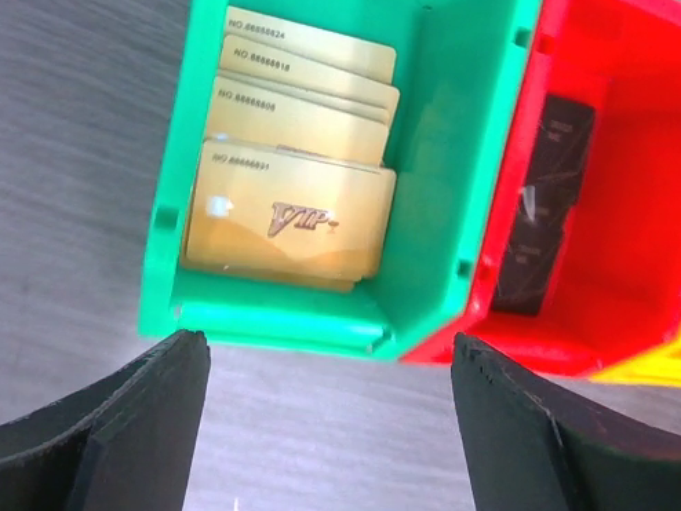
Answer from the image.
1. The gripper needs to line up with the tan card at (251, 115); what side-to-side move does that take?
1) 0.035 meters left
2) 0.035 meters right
1
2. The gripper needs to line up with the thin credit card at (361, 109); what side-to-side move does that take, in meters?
0.015 meters right
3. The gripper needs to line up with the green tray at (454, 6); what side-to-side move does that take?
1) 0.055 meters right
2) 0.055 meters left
1
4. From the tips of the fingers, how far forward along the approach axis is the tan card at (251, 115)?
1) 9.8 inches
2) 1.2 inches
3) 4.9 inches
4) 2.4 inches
3
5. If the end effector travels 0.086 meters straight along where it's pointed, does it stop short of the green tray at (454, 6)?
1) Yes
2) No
1
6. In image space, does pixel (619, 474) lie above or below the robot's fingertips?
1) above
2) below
2
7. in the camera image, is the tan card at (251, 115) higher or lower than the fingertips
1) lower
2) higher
2
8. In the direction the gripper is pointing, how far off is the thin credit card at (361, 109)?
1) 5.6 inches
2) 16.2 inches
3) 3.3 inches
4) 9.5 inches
1
